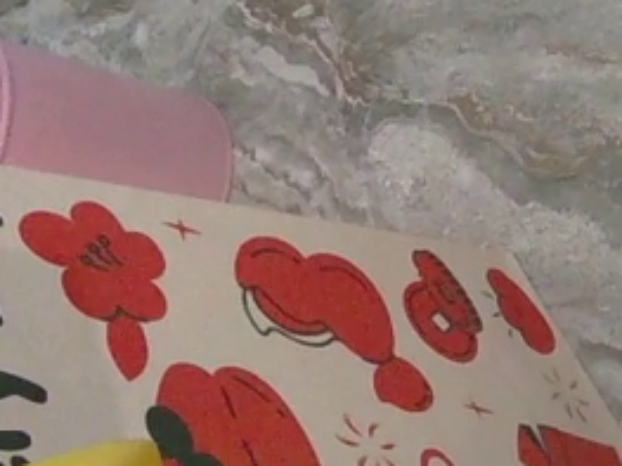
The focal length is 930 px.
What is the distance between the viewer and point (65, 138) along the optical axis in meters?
0.48

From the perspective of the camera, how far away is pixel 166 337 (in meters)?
0.24

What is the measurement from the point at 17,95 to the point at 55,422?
0.948ft

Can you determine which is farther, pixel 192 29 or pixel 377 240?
pixel 192 29

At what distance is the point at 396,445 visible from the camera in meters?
0.27

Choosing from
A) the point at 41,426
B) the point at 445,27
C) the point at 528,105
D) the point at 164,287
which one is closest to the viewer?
the point at 41,426

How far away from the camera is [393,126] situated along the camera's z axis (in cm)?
46.3

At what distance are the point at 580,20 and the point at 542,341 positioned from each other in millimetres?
142

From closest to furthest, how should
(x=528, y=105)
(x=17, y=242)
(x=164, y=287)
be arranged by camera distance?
(x=17, y=242) → (x=164, y=287) → (x=528, y=105)

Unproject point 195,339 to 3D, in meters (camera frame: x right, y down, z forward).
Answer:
(-0.029, 0.027, 0.252)

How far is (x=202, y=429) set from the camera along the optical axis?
231mm

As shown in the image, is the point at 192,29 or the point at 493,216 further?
the point at 192,29

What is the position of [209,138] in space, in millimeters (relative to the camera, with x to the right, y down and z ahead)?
(-57, -55, 544)

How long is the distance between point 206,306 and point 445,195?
0.20 meters

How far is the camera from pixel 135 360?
234 mm

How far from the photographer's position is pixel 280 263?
11.68 inches

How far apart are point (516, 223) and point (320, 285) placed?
13.4cm

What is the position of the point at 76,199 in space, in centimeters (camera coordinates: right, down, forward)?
(-6.1, -1.0, 25.9)

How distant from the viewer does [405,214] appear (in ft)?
1.48

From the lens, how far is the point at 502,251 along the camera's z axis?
40.0cm

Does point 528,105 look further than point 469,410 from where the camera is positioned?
Yes

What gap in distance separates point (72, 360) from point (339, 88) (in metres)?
0.30

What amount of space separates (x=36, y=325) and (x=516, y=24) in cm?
27.4
